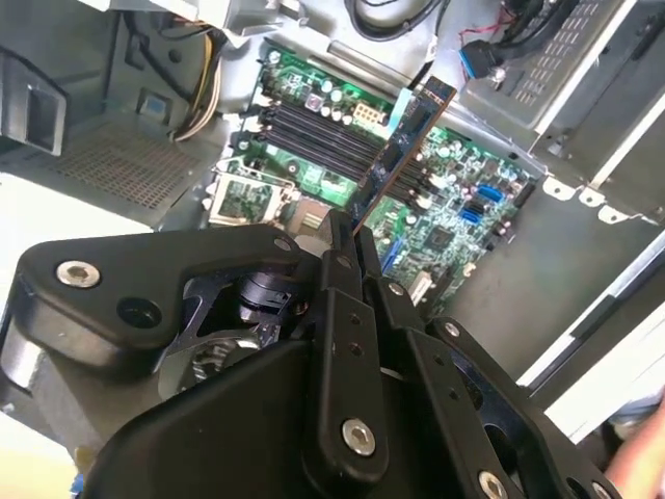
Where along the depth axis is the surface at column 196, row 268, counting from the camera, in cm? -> 8.6 centimeters
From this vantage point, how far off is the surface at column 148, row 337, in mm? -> 66 millimeters
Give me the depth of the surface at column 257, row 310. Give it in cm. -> 10.8 centimeters
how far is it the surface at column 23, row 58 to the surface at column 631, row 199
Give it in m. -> 0.308 meters
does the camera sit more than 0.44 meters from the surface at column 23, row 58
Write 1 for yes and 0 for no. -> 0
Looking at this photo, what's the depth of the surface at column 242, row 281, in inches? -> 4.1 inches
